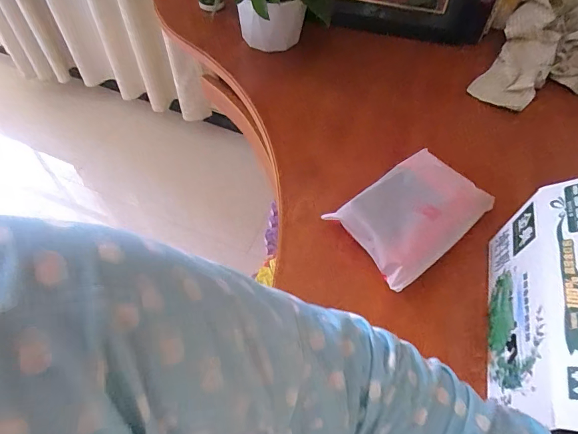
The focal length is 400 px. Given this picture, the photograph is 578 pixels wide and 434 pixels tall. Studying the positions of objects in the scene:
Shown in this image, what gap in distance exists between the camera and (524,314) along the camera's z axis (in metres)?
0.48

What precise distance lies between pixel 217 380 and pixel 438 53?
87.5 centimetres

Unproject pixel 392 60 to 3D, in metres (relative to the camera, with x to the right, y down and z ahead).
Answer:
(0.221, -0.337, 0.851)

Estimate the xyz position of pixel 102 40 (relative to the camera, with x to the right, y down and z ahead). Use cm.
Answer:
(-72.0, -68.2, 150.5)

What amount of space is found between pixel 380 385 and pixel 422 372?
0.04 meters

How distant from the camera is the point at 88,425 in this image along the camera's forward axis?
166 mm

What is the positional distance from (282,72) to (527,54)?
52.7 cm

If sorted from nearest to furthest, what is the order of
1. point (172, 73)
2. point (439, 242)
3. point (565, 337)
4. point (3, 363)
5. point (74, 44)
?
point (3, 363), point (565, 337), point (439, 242), point (172, 73), point (74, 44)

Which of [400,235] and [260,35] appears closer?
[400,235]

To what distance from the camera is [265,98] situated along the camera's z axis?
3.152 ft

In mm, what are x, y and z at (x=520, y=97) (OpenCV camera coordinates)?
(469, -244, 811)

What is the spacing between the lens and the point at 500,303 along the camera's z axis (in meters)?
0.55

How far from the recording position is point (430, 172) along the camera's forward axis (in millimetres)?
639

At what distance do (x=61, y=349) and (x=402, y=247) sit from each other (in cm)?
49.1

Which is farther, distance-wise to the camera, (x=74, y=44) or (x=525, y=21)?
(x=74, y=44)

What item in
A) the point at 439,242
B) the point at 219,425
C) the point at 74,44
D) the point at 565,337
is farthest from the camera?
the point at 74,44

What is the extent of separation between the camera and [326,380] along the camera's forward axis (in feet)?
0.86

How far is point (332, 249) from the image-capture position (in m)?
0.63

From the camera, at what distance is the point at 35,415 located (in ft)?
0.50

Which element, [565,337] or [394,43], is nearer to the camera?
[565,337]

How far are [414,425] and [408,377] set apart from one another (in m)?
0.03

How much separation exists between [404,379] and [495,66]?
77.1cm

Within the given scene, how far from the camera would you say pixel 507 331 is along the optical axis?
508 mm
